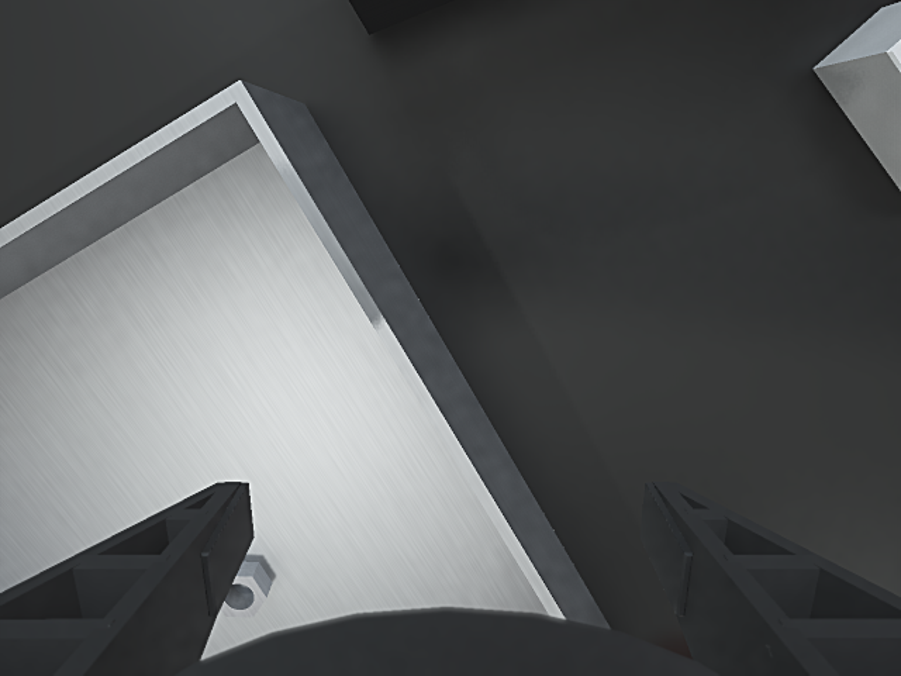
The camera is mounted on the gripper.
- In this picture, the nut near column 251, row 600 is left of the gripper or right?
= left
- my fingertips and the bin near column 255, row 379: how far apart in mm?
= 141
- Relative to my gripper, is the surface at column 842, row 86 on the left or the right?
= right
